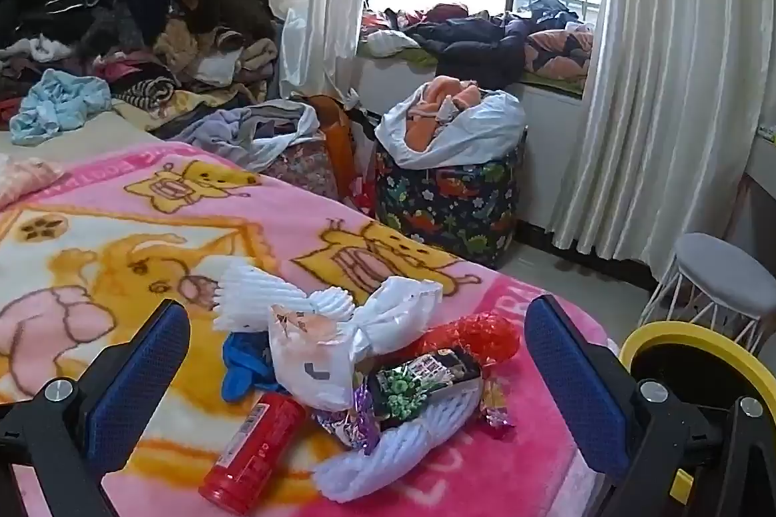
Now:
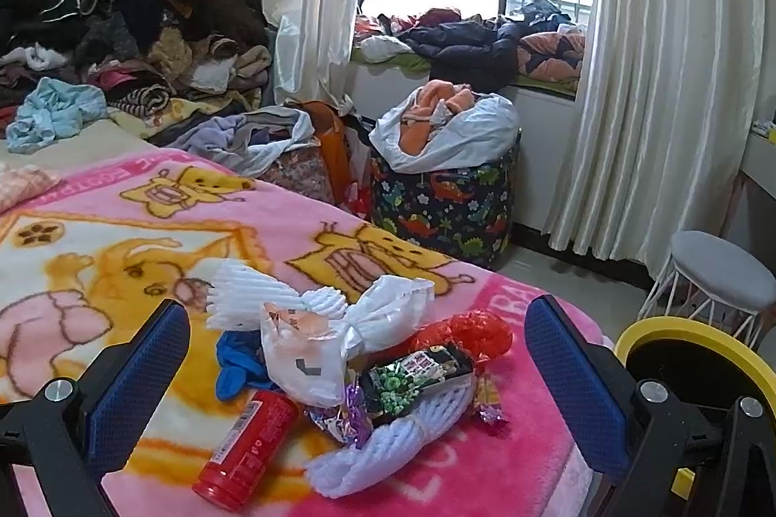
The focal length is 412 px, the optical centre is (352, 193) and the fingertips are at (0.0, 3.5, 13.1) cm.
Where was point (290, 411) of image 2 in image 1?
[297, 414]
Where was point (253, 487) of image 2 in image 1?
[260, 490]
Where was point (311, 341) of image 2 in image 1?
[321, 346]
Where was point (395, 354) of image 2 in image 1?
[402, 357]
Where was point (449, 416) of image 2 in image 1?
[456, 420]
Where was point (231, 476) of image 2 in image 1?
[237, 480]
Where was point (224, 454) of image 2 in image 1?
[231, 457]
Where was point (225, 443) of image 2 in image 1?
[232, 447]
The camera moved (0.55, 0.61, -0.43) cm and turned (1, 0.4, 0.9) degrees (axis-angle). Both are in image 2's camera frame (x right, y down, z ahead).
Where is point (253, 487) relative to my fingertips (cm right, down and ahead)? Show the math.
In image 1: (260, 490)
Lens distortion: too large to triangulate
Estimated depth ≈ 20.5 cm
Right of the camera ≈ -6.2 cm
Down from the camera ≈ 18.5 cm
Offset = (right, down, depth) - fingertips = (-6.2, 18.5, 20.5) - (0.0, 3.5, 13.1) = (-6.2, 15.0, 7.4) cm
Between the fingers? no
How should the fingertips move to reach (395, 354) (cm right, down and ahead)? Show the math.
In image 1: (402, 357)
Lens distortion: small
Without the rotation = (402, 357) rotated by (-1, -0.4, -0.9) degrees = (402, 364)
Parallax in y = 364 - 354 = 10 px
Pixels from centre = 364 - 193 = 171 px
Depth = (focal length * move down - pixels from centre * move ahead) / parallax = (412 * 0.61 - 171 * (-0.43)) / 10 = (251.32 - (-73.53)) / 10 = 324.85 / 10 = 32.5 cm
Right of the camera ≈ 3.6 cm
Down from the camera ≈ 13.4 cm
Offset = (right, down, depth) - fingertips = (3.6, 13.4, 32.5) - (0.0, 3.5, 13.1) = (3.6, 9.9, 19.4) cm
Between the fingers? no
